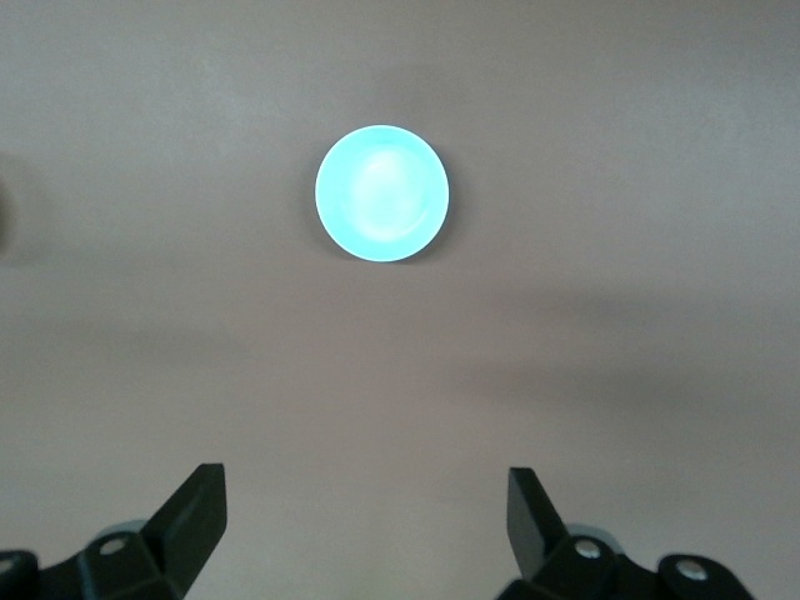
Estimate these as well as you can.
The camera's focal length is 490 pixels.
* **the blue bowl at [381, 180] depth along approach from fingertips:** 311 mm
